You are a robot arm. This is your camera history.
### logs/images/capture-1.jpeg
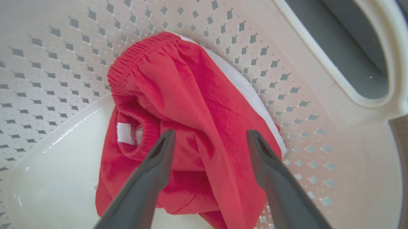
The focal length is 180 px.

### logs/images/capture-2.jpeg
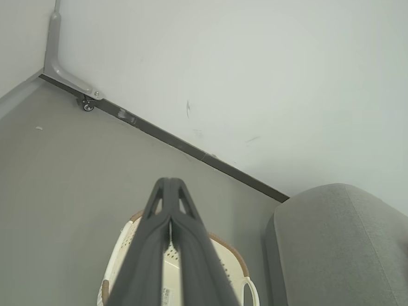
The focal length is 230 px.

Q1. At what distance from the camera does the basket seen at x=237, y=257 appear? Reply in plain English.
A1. Looks like 535 mm.

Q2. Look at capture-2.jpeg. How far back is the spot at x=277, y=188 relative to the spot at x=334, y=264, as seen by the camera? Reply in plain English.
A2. The spot at x=277, y=188 is farther by 512 mm.

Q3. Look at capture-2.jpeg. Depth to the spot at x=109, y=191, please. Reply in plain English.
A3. The camera is 637 mm from the spot at x=109, y=191.

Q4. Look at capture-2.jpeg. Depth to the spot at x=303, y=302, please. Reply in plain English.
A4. The depth is 552 mm.

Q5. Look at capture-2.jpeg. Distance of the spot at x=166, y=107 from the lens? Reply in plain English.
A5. Roughly 835 mm from the viewpoint.

